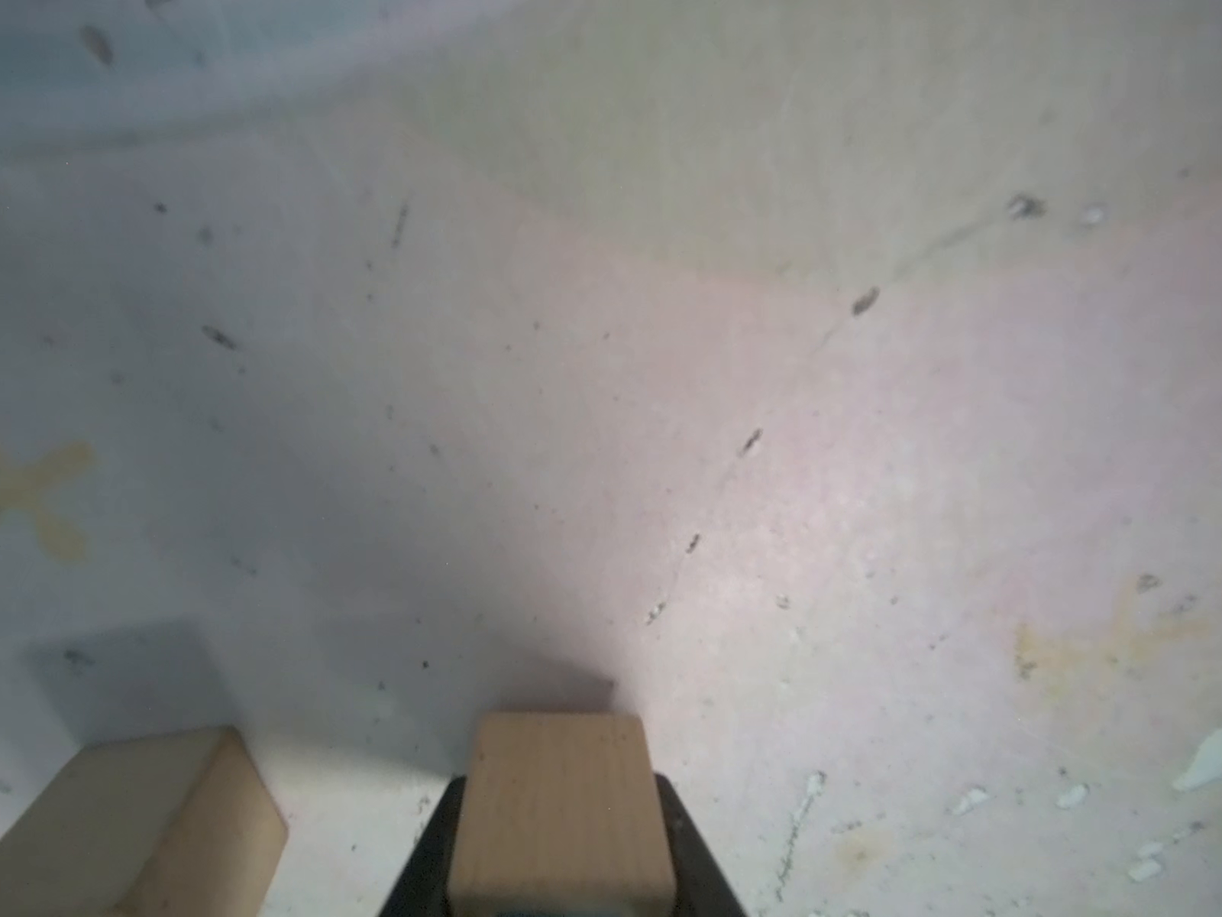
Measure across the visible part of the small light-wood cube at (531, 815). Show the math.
Actual size ≈ 2.9 cm
Endpoints: (460, 815), (661, 815)
Size in the image = 661 − 460 = 201 px
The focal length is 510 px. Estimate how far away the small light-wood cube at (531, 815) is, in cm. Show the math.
Distance from the camera = focal length × actual size / size in the image = 510 × 2.9 / 201 = 7.4 cm
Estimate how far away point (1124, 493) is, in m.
0.080
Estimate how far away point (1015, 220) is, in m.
0.064
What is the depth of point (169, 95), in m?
0.055
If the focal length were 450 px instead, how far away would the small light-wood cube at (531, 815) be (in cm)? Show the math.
Distance from the camera = focal length × actual size / size in the image = 450 × 2.9 / 201 = 6.5 cm
